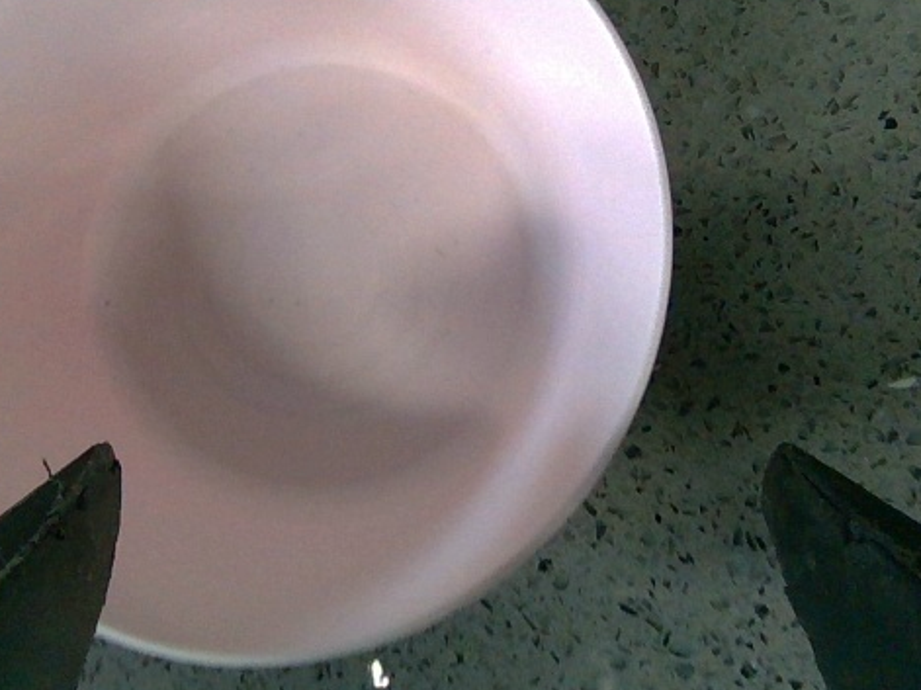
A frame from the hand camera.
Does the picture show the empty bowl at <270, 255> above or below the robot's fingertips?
In the picture, the empty bowl at <270, 255> is above the robot's fingertips.
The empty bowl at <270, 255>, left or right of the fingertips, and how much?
That's 1.1 inches to the left.
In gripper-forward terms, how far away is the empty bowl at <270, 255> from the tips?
Looks like 2.4 inches.
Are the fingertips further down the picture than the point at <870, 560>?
No.
